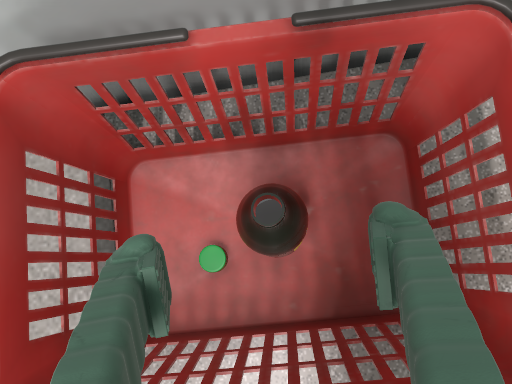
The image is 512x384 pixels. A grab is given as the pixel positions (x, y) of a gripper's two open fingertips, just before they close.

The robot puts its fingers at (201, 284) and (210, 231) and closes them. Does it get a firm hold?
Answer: No

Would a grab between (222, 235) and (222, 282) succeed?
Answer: Yes

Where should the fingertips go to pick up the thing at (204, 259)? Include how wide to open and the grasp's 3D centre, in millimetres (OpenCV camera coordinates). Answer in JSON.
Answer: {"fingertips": [[198, 241], [228, 278]], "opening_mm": 57, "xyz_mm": [-51, 82, 558]}

